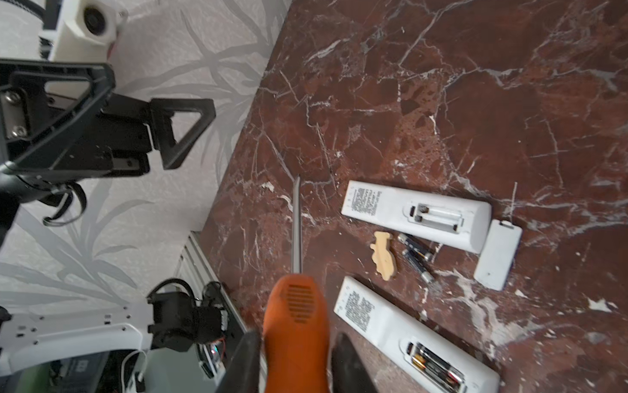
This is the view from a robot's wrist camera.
Prompt: How far into the scene is the point at (x=336, y=95), counting from the camera (centimetres)? A rough figure will do.
Response: About 52cm

Prompt: Is the point at (x=538, y=344) nearer the camera than the point at (x=275, y=97) is?
Response: Yes

Prompt: Looking at this photo, what's the depth of the point at (x=270, y=53) (centimetres)? A rough figure will do.
Response: About 80cm

